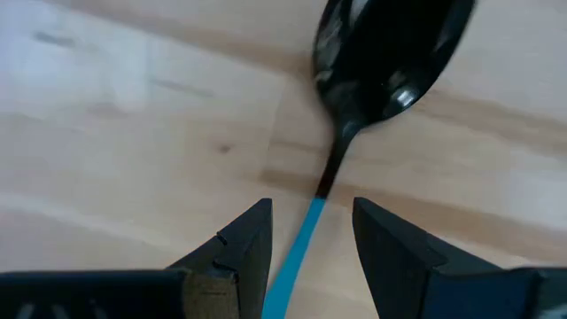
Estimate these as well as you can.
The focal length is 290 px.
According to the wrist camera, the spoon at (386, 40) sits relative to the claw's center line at 0.06 m up.
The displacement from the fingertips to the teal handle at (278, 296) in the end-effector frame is 0.02 m to the left, 0.05 m down and 0.01 m forward.
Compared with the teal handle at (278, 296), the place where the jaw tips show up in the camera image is higher.
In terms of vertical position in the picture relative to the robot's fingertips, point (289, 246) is further down.
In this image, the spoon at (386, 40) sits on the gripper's right.
